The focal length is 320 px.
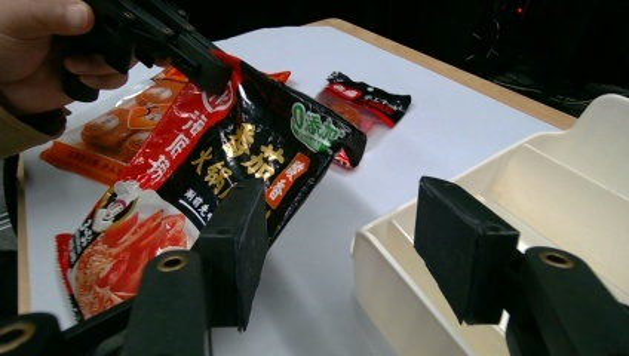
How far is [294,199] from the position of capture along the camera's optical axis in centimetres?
17.7

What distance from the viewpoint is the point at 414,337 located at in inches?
6.02

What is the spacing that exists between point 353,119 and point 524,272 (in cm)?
29.8

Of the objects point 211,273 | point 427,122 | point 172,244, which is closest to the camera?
point 211,273

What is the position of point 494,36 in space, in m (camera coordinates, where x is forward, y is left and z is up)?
(1.673, -0.945, 0.741)

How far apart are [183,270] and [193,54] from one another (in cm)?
18.9

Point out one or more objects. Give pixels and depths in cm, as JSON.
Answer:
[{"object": "tray", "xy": [564, 193], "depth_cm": 22.8}, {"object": "raised packet", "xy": [245, 156], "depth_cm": 20.0}]

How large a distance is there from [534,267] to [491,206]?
0.787 ft

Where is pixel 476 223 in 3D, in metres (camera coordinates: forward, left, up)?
(0.072, -0.037, -0.010)

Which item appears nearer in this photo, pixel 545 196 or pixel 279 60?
pixel 545 196

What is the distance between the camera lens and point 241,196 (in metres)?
0.085

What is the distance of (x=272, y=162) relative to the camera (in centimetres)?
19.1

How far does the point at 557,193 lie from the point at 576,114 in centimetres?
167.9

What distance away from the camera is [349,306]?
22.0 cm

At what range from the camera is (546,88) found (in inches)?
60.68

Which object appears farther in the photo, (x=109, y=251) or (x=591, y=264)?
(x=591, y=264)

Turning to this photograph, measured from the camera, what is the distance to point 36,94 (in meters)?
0.249

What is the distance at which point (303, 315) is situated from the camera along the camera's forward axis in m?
0.217
